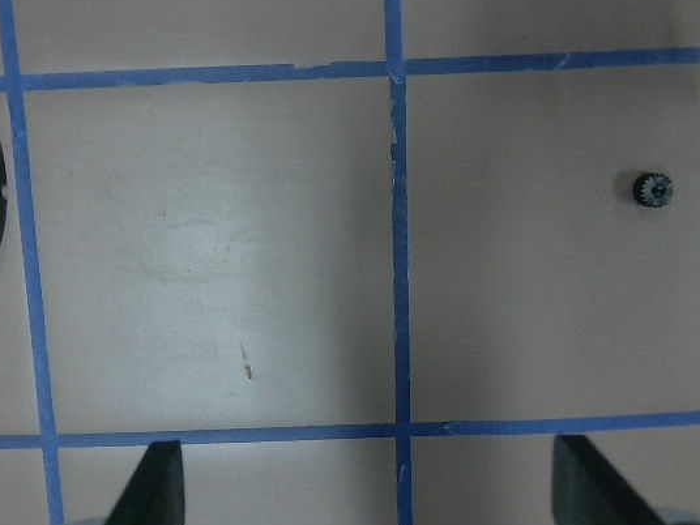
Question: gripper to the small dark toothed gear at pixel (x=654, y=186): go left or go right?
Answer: right

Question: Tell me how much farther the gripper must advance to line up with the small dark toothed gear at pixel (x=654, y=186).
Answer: about 23.0 cm

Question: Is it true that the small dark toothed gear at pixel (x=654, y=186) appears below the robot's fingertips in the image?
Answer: no

